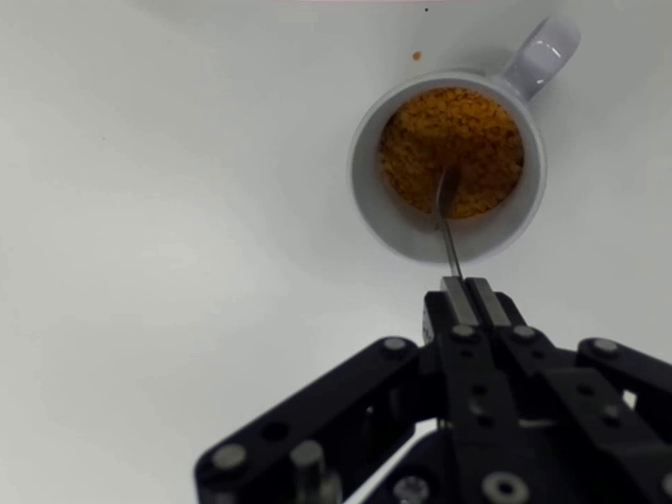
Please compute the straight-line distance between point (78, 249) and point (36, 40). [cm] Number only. 16.5
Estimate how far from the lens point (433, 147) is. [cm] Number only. 24.6
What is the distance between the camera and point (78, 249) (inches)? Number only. 16.9
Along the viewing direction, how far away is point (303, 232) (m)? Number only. 0.358
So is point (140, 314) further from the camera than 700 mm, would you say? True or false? false
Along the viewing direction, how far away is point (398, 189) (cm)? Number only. 26.1
